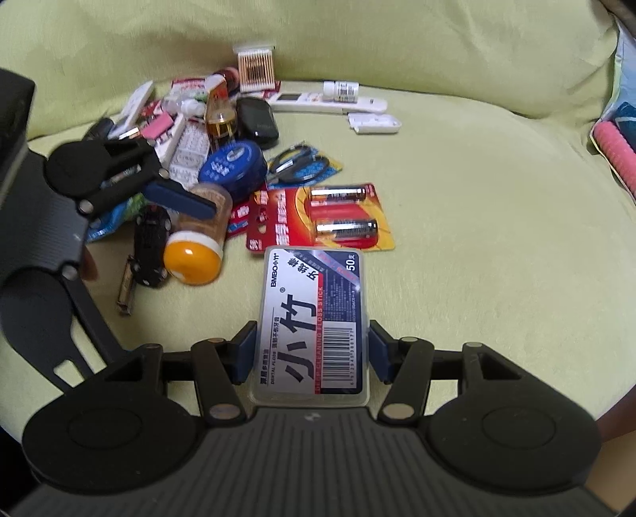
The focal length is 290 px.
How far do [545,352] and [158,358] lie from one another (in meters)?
0.26

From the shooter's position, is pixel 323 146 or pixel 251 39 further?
pixel 251 39

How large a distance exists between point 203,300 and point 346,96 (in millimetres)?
302

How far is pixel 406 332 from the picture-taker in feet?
0.62

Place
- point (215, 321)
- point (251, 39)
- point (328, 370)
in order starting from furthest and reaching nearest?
point (251, 39) → point (215, 321) → point (328, 370)

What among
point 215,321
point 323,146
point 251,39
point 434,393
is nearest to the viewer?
point 434,393

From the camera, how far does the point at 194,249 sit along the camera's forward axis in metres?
0.20

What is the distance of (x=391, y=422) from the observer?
0.05 metres

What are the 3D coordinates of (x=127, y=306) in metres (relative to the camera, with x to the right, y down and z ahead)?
(-0.144, 0.041, 0.197)

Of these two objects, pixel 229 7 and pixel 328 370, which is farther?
pixel 229 7

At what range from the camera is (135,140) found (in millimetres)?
162

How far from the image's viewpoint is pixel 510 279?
0.21m

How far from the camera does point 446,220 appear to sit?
25.2 centimetres

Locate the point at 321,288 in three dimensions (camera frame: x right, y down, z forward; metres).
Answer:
(0.005, 0.016, 0.137)

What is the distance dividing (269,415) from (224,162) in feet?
0.81

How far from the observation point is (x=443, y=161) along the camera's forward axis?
1.029 ft

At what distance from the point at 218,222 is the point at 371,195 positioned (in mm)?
136

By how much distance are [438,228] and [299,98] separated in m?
0.27

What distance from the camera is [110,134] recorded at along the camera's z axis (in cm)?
33.2

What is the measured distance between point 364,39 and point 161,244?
17.89 inches

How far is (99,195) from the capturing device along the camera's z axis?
132mm

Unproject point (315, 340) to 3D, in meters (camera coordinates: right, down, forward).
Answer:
(0.002, 0.037, 0.125)
